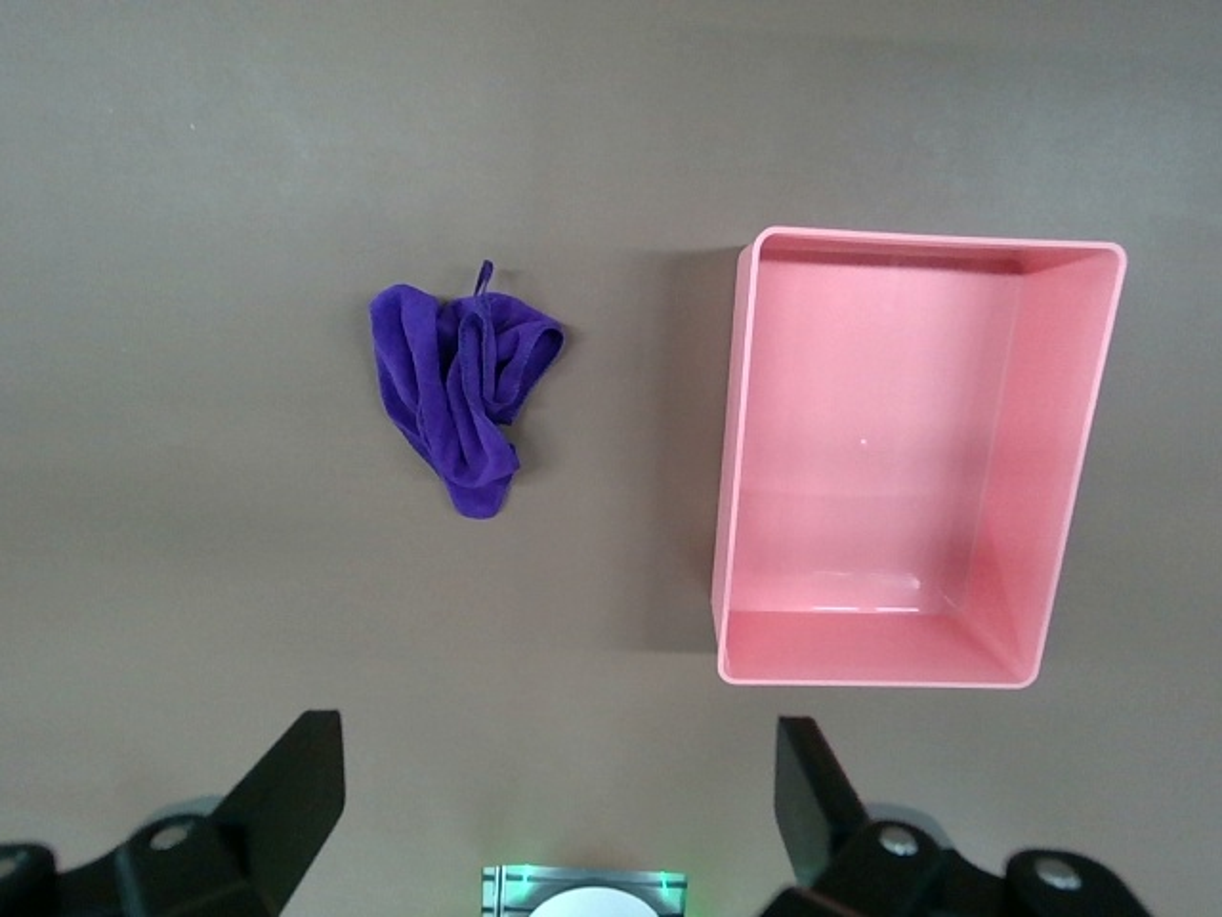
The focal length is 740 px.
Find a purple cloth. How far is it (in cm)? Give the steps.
Pixel: (461, 363)
Edges: (401, 429), (553, 320)
Size in the image = sqrt((553 - 401)**2 + (429 - 320)**2) = 187 px
Real size ~ 14.6 cm
Distance = focal length * real size / size in the image = 740 * 14.6 / 187 = 57.8 cm
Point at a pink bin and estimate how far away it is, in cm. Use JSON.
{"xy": [913, 373], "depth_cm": 58.0}
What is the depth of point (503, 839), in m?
0.69
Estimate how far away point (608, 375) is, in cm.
58.0
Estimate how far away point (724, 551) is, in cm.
55.3
